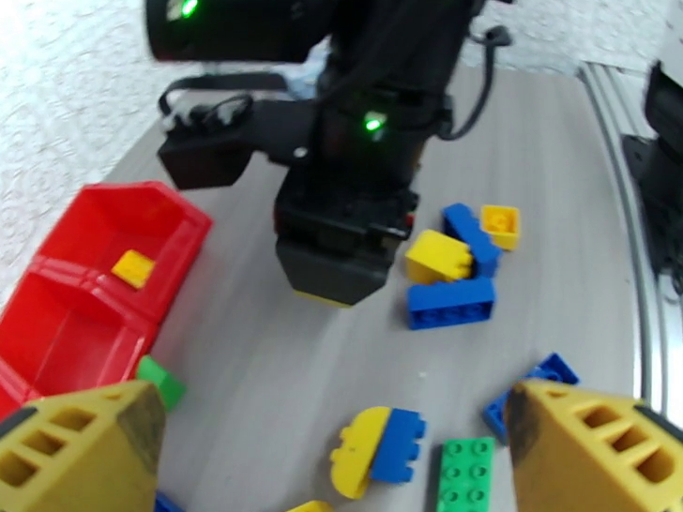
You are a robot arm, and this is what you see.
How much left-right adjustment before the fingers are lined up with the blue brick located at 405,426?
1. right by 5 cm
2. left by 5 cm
1

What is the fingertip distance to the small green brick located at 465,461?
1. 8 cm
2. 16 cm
2

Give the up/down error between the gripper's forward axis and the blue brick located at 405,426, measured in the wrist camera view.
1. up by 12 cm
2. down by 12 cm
2

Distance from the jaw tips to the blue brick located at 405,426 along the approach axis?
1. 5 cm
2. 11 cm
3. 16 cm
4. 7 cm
4

